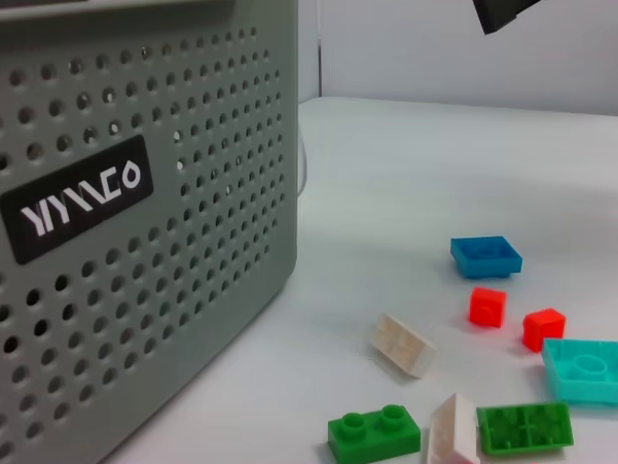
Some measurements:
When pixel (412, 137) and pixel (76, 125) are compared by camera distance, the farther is pixel (412, 137).
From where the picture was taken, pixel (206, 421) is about 255mm away.
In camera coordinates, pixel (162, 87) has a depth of 219mm.
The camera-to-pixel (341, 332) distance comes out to 313mm.
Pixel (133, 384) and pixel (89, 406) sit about 20mm from each other.
